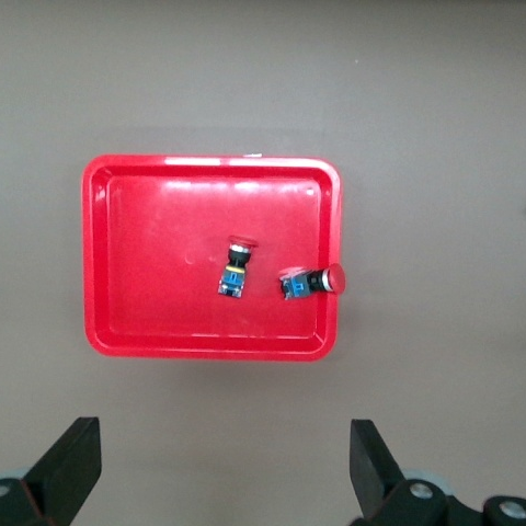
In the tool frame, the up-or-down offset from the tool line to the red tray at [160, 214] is 98 millimeters up.
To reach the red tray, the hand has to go left.
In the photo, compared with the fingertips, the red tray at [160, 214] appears higher.
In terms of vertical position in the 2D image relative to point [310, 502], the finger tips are further up.
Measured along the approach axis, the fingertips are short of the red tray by 420 millimeters.
